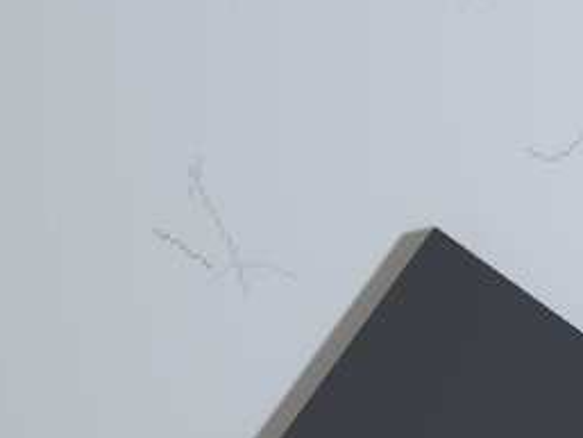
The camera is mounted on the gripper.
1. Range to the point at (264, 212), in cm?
Roughly 14.4 centimeters.
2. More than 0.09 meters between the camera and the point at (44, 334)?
Yes
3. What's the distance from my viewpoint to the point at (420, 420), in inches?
5.4 inches or so.
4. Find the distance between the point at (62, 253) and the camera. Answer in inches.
5.7 inches or so.
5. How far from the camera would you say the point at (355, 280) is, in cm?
The camera is 14.2 centimeters from the point at (355, 280).
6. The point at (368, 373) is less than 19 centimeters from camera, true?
Yes
